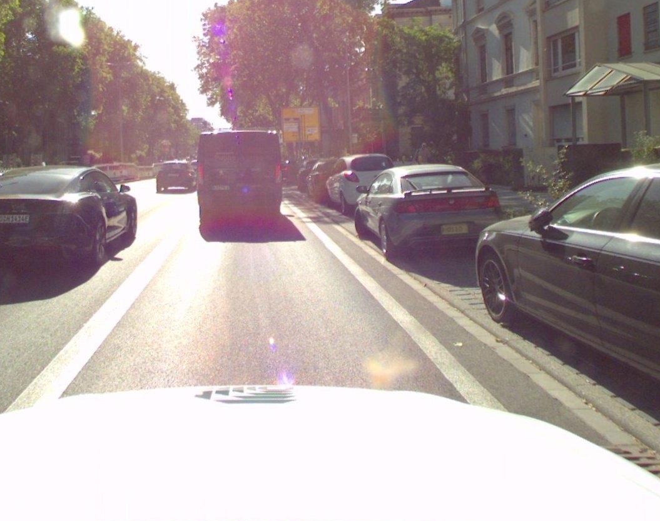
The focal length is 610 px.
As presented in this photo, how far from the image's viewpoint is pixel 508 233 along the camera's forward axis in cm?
544

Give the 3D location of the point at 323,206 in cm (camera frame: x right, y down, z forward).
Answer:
(-30, -160, 1813)

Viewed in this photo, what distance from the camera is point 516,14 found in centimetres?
2953

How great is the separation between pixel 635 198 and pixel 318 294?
3.69 meters

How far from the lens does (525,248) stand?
5.14 m

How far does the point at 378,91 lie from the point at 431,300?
2110 inches

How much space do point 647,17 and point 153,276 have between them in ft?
64.6

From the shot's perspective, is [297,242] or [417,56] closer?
[297,242]

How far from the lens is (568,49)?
84.2 ft

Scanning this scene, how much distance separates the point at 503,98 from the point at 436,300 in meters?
27.5

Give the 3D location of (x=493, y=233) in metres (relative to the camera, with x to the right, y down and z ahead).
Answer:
(1.41, -0.27, 5.73)

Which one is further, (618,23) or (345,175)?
(618,23)

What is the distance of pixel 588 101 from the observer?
75.2ft

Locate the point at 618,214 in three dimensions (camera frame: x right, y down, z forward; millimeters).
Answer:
(1749, -315, 4112)

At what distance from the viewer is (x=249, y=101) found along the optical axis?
170 ft

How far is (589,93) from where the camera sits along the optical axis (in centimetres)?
2154

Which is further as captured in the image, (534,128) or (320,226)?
(534,128)

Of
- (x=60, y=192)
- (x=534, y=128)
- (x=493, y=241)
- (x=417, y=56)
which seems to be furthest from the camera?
(x=417, y=56)

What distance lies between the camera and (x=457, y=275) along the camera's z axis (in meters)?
7.87

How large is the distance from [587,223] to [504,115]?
29.2 meters

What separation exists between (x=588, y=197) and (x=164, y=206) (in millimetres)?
15708

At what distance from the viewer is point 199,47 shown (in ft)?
177

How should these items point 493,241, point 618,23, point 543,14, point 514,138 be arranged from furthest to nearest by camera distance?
point 514,138 > point 543,14 > point 618,23 > point 493,241
